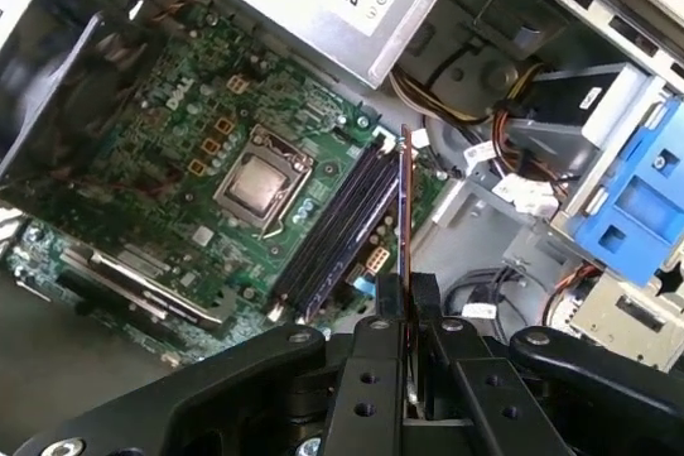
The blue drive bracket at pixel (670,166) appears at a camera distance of 0.235 m.
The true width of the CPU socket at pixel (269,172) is 0.050 m.
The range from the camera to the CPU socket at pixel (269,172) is 0.368 m.
